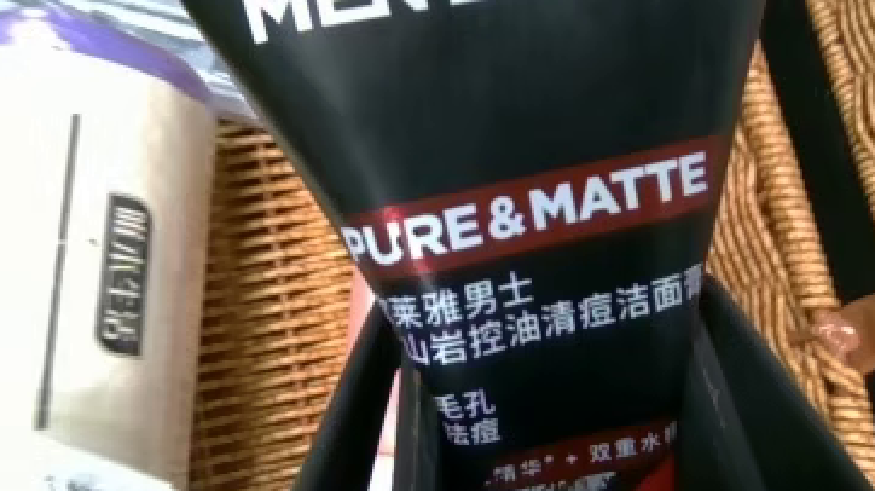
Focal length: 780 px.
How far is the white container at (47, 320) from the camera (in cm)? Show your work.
Actual size ≈ 9.0 cm
Edge pixels: (35, 429), (90, 22)
Size in pixels = √((90 − 35)² + (429 − 22)²) = 411 px
Distance from the camera = focal length × actual size ÷ size in pixels = 780 × 9.0 ÷ 411 = 17.1 cm
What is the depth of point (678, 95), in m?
0.082
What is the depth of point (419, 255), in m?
0.088
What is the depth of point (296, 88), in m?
0.075
